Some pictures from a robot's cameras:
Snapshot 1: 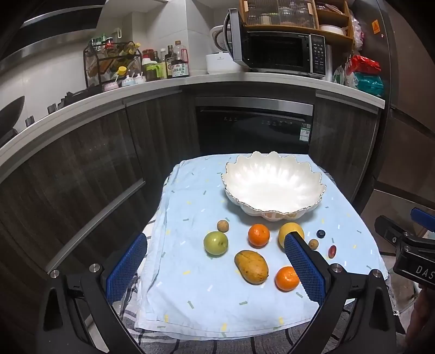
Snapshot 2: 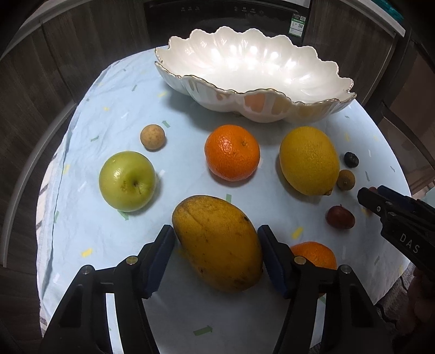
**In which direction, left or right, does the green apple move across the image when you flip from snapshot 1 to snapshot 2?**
left

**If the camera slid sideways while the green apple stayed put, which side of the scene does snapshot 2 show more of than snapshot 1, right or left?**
right

